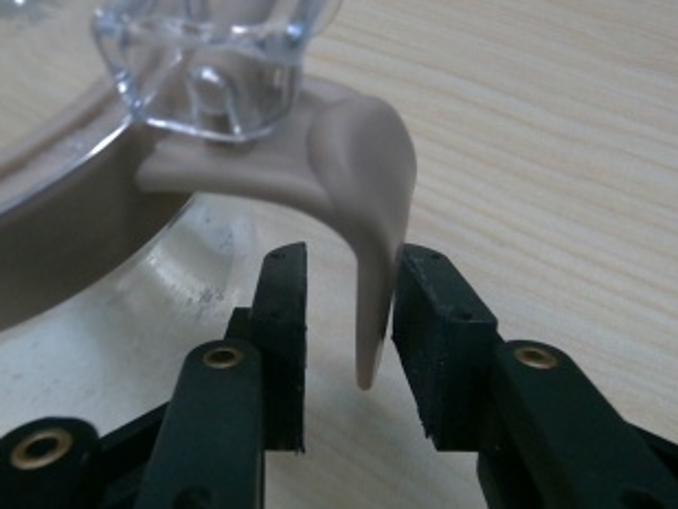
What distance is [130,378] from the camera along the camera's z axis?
10.7 cm

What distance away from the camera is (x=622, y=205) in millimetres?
165

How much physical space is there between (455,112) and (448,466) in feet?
0.409

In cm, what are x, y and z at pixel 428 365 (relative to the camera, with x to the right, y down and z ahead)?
(1.5, 1.8, 8.0)

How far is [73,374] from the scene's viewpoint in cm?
10.4

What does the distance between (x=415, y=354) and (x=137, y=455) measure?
4.9 centimetres

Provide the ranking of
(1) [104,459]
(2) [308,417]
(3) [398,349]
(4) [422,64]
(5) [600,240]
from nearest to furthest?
1. (1) [104,459]
2. (3) [398,349]
3. (2) [308,417]
4. (5) [600,240]
5. (4) [422,64]

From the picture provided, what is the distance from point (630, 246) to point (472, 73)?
0.090 metres

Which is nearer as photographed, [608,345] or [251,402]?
[251,402]

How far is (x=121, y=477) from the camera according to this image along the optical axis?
6.0cm

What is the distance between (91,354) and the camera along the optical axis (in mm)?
107

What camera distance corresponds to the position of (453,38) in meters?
0.206

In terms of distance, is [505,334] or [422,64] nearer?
[505,334]

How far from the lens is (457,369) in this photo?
0.074 m

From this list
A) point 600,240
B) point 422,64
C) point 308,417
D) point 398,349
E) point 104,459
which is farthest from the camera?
point 422,64

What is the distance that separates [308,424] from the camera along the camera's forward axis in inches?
4.81

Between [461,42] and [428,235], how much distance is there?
10.1 cm

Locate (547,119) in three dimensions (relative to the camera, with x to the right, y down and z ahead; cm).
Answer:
(7.8, -5.1, 18.4)

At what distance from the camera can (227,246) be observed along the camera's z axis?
138 mm

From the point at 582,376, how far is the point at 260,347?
46 mm

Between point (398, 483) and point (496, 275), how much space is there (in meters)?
0.067

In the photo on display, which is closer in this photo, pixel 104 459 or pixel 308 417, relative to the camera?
pixel 104 459

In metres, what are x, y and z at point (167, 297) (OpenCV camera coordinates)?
(-0.044, 0.011, 0.121)
